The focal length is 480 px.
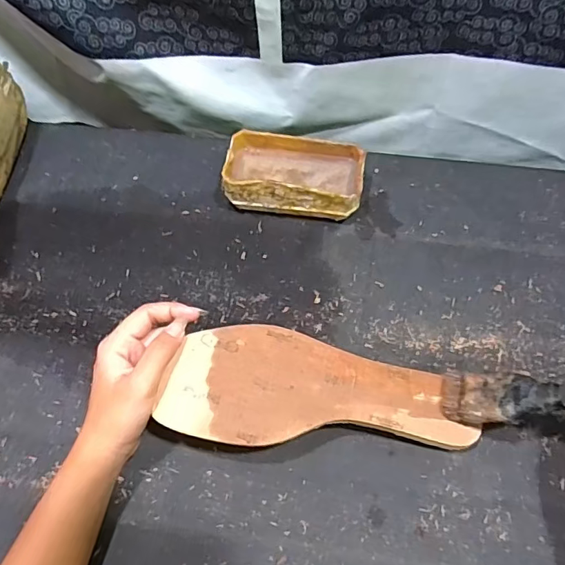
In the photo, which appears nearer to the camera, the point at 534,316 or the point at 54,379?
the point at 54,379

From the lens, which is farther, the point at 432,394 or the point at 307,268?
the point at 307,268

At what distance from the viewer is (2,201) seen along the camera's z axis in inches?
19.00

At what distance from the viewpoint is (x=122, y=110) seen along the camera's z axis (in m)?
0.83

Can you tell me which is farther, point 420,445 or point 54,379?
point 54,379

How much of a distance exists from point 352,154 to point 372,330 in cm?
16.9

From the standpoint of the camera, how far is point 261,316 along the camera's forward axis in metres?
0.45

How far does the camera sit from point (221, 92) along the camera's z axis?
674 mm

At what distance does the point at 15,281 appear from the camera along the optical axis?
0.48 meters

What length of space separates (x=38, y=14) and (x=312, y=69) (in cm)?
34.4

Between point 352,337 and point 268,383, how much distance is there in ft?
0.40

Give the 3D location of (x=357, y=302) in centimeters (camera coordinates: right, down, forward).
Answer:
(7.0, 1.9, 45.1)

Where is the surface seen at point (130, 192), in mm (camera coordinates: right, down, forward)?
(-152, -89, 480)

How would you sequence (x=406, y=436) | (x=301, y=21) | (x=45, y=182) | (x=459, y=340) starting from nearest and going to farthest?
(x=406, y=436)
(x=459, y=340)
(x=45, y=182)
(x=301, y=21)

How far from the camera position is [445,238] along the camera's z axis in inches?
17.84

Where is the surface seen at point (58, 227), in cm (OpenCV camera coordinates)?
(-22.6, -5.5, 48.1)

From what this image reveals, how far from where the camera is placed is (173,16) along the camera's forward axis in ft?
1.99

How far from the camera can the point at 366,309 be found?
449mm

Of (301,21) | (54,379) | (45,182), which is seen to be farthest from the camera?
(301,21)

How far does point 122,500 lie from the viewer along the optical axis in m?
0.35

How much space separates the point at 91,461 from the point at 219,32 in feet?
1.74

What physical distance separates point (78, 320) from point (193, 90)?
0.38m

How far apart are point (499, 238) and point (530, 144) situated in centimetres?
37.4
